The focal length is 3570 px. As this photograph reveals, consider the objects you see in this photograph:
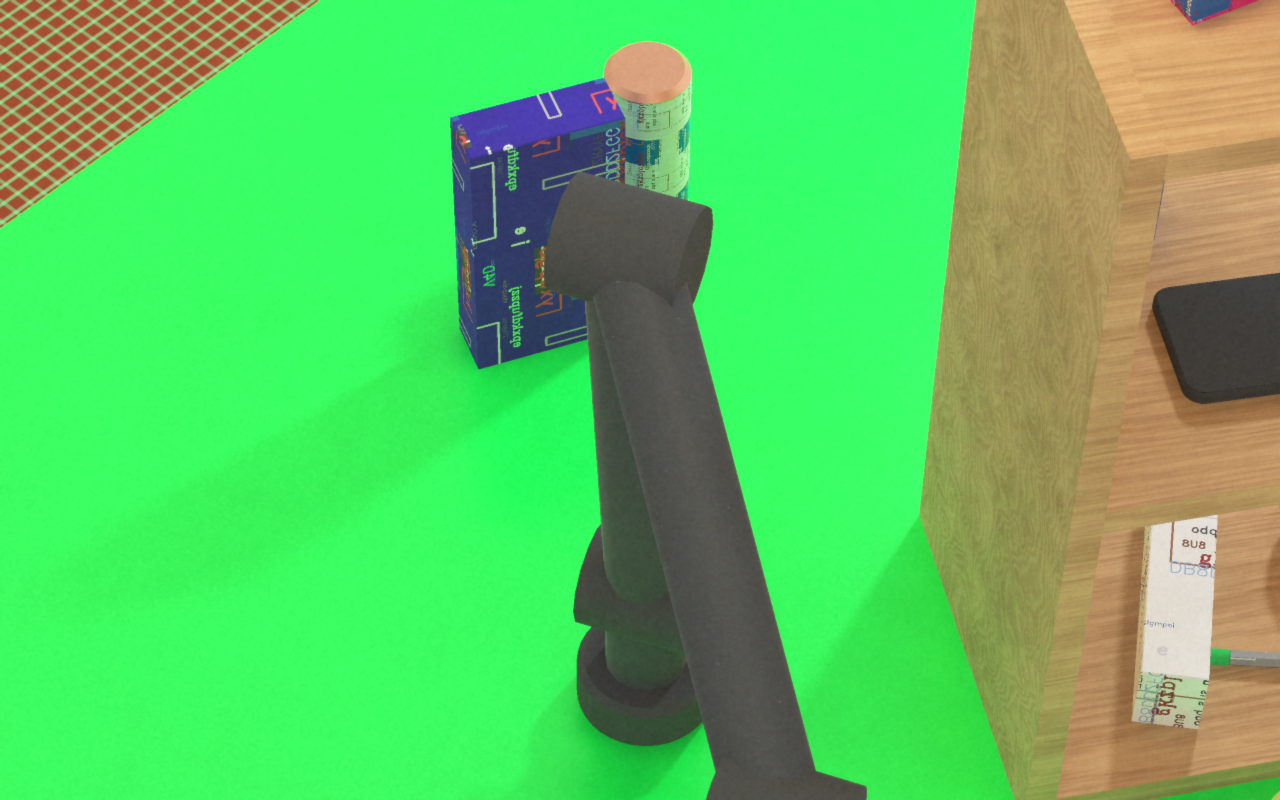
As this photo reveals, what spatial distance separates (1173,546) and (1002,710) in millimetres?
139

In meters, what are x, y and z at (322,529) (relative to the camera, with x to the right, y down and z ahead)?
(-0.186, 0.076, 2.091)

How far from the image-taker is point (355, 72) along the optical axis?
2.335 meters

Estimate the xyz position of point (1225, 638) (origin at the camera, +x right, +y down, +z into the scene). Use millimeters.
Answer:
(332, 135, 2024)

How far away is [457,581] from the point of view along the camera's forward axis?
81.38 inches

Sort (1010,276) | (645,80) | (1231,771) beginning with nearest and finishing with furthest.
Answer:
(1010,276) < (1231,771) < (645,80)

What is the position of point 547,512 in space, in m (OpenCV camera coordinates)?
(-0.054, 0.066, 2.100)

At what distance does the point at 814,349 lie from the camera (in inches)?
85.98

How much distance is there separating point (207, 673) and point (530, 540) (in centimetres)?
20.5

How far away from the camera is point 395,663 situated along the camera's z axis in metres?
2.029

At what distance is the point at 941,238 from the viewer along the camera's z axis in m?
2.244

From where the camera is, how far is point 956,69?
2.342 metres

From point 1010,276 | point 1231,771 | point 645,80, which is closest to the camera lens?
point 1010,276

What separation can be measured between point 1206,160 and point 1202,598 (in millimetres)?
466

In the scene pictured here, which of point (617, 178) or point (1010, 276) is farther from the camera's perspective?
point (617, 178)

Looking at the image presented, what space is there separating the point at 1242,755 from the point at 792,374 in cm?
37.7

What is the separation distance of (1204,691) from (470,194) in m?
0.502

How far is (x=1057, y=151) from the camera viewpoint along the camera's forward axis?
5.505ft

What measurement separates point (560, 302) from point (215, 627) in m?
0.292

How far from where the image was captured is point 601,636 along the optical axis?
6.559 ft

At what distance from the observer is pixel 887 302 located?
2209 millimetres
